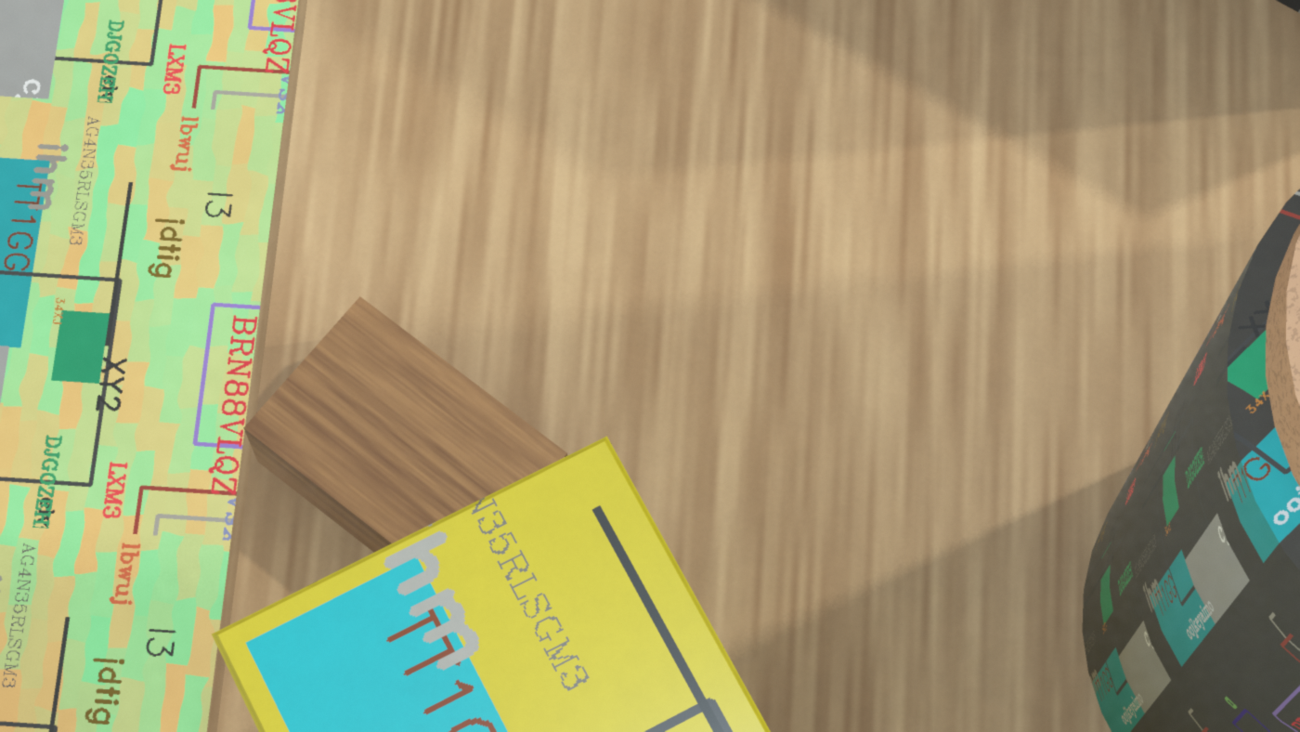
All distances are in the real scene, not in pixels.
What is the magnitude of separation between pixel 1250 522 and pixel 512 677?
0.102 meters

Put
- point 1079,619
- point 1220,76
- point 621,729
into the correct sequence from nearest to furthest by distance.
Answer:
point 621,729 < point 1079,619 < point 1220,76

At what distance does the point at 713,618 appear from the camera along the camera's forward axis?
448 millimetres

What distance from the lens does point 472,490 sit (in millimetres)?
437

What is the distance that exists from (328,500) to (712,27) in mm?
113

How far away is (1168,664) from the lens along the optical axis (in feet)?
1.281

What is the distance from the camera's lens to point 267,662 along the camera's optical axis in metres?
0.371

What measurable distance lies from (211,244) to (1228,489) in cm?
99.8

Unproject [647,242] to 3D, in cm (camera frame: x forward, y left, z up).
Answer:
(47.1, 0.0, 2.1)

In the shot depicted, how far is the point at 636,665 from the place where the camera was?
372 millimetres

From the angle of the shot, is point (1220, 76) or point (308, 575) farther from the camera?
point (1220, 76)

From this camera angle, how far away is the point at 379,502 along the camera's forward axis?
43.6cm

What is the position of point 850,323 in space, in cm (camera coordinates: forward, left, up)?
(46.6, -3.4, 0.7)

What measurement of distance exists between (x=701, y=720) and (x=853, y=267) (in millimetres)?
123

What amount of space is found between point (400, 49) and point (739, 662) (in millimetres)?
126

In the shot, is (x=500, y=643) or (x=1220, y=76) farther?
(x=1220, y=76)

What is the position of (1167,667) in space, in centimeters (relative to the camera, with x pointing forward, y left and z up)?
(39.2, -7.5, -4.3)

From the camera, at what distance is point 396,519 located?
0.435 metres

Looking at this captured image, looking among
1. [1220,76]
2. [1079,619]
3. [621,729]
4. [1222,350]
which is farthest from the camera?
[1220,76]

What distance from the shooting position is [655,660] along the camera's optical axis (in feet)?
1.220

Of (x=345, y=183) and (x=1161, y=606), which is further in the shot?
(x=345, y=183)

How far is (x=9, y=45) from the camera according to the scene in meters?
1.329

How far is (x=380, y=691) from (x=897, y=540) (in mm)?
114
